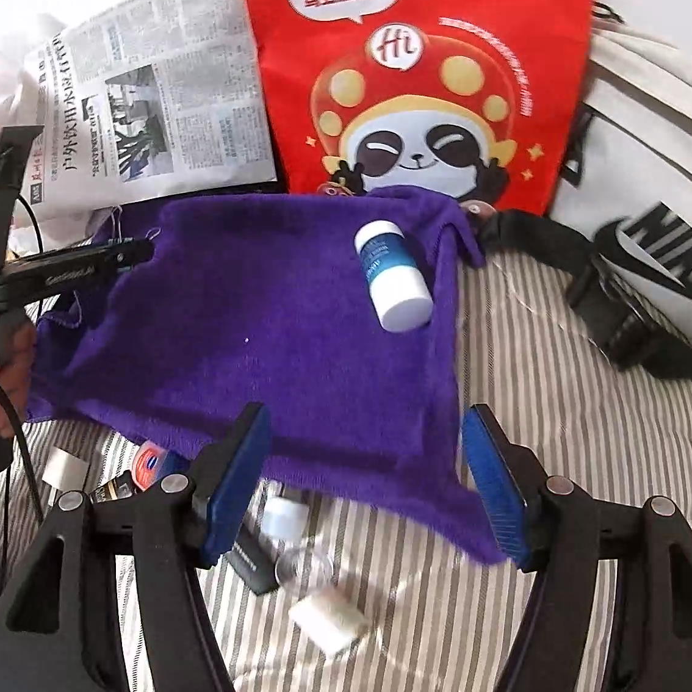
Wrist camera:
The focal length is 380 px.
Moving at the same steady speed straight from the camera, which could the gripper reach first, the white block at (329, 619) or the bottle at (392, 277)?
Answer:
the white block
Seen from behind a backlit sign showing this photo, does the small white cap at (284, 515) appear to the right or left of the bottle at (392, 277)?
Answer:
right
Using screen coordinates where y increases downward, is the dy needed to move a cursor from the small white cap at (284, 515) to the bottle at (392, 277) positive or negative?
Answer:
negative
Does nudging the small white cap at (284, 515) on its left side, as the camera sees it, move it farther or closer, relative to the bottle at (392, 277)?
Answer:
closer
